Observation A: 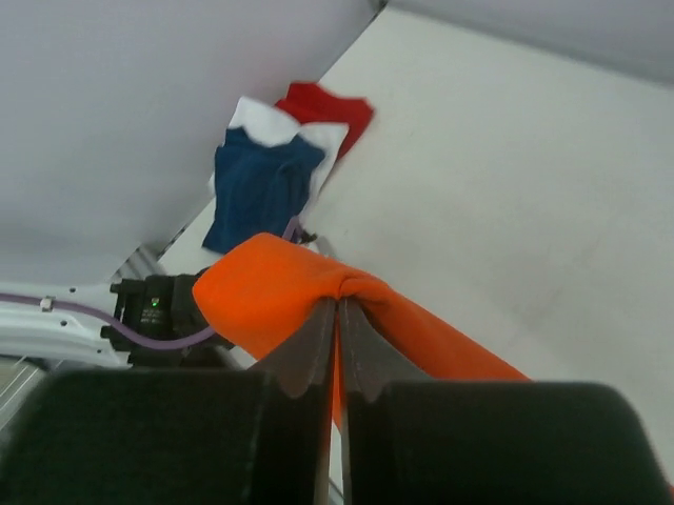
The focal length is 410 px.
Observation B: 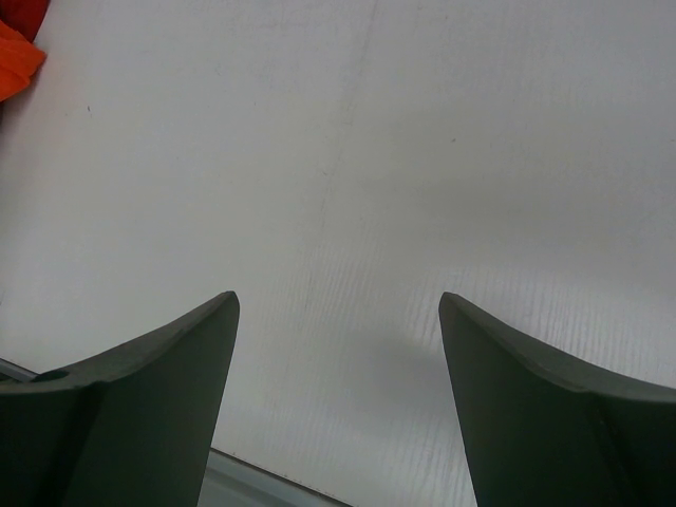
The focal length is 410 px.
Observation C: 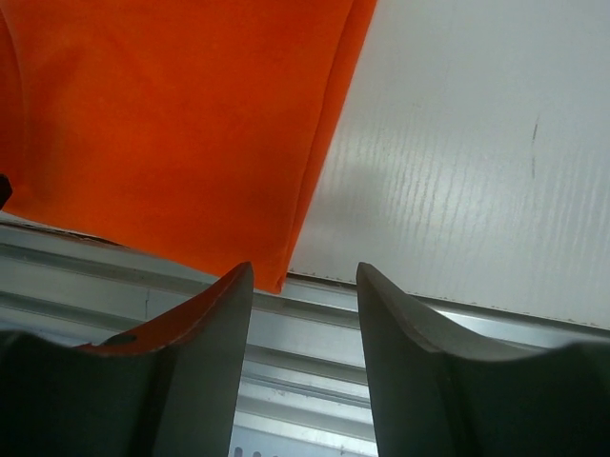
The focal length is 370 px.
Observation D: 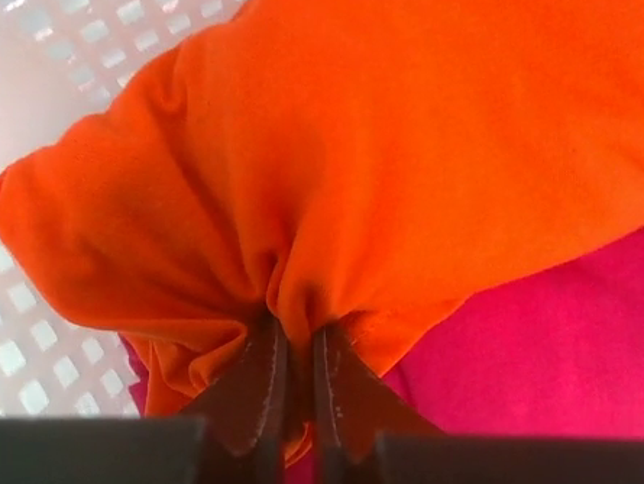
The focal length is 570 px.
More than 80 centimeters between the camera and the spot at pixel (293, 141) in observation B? no
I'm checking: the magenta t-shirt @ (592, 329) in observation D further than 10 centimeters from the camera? yes
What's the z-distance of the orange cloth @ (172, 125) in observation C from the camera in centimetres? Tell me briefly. I'd say 19.6 centimeters.
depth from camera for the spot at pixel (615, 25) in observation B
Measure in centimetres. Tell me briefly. Around 26.8 centimeters.
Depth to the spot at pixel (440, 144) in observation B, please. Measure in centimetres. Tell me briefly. The depth is 29.3 centimeters.
